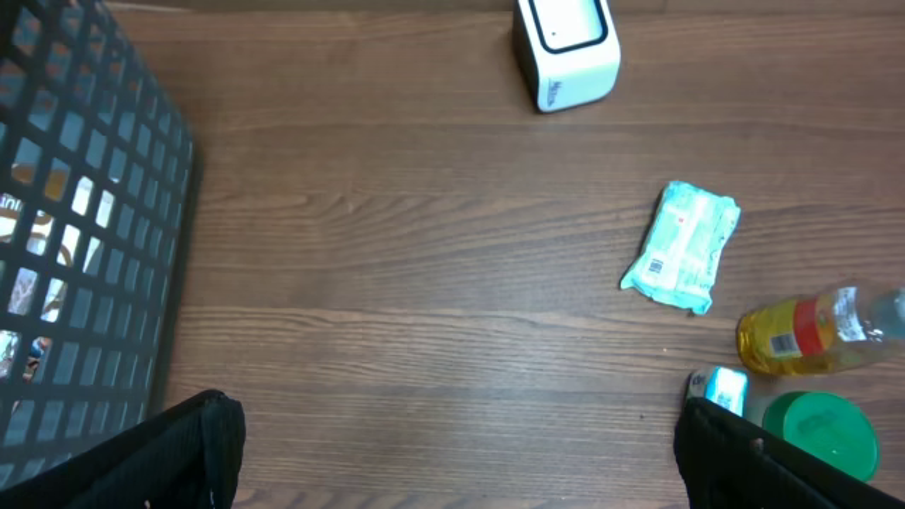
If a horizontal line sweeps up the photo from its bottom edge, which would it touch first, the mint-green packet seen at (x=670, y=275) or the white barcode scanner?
The mint-green packet

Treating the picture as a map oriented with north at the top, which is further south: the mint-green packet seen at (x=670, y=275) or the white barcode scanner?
The mint-green packet

